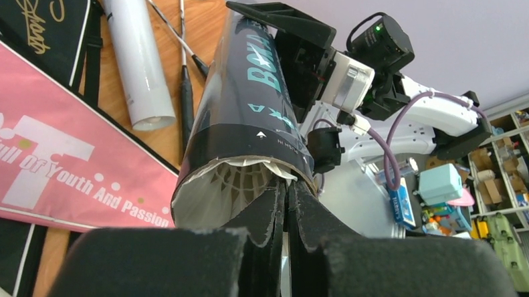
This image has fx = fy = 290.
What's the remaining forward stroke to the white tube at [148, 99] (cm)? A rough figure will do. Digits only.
24

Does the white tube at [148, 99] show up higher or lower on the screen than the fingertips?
higher

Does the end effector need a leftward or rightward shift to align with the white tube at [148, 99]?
left

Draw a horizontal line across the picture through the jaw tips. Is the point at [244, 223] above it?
no

